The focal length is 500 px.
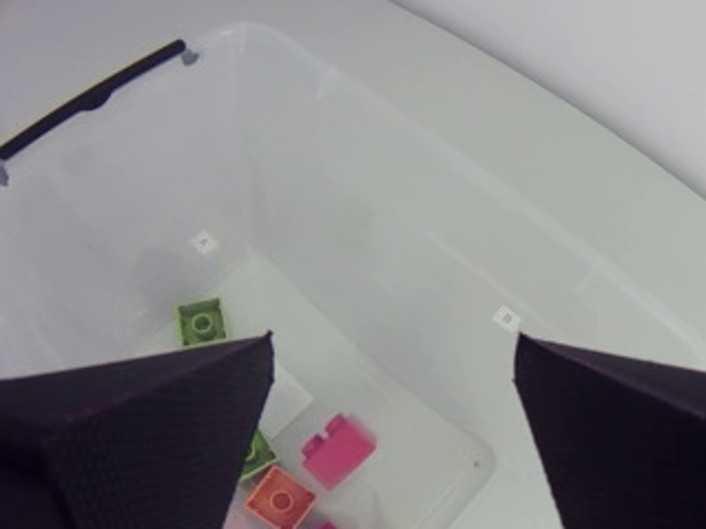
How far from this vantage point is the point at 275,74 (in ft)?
0.78

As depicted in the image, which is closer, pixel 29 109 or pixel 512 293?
pixel 512 293

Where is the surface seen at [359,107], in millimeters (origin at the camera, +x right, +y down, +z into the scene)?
(2, -69, 214)

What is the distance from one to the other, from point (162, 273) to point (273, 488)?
15.0cm

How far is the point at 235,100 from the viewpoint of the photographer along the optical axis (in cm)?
26.2

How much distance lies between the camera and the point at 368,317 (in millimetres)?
308

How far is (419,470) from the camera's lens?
0.30 metres

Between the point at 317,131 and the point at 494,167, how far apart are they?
0.24 metres

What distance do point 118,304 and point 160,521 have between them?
257mm

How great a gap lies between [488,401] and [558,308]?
0.10m

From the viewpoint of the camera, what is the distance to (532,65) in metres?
0.50

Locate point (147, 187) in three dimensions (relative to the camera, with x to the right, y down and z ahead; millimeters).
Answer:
(-113, -40, 258)

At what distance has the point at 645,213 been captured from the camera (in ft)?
1.37

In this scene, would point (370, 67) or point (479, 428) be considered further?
point (370, 67)

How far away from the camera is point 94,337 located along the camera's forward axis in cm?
29.3

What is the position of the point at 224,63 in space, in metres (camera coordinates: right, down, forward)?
(-0.069, -0.103, 0.241)

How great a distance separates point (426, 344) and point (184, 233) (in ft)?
0.53

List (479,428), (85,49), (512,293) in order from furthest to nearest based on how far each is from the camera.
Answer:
(85,49) > (479,428) > (512,293)

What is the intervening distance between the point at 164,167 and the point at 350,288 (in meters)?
0.13

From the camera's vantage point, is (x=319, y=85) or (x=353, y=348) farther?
(x=353, y=348)

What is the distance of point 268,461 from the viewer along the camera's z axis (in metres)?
0.28

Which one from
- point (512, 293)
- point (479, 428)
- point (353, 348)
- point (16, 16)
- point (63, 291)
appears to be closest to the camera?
point (512, 293)

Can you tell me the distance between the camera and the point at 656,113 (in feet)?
1.40
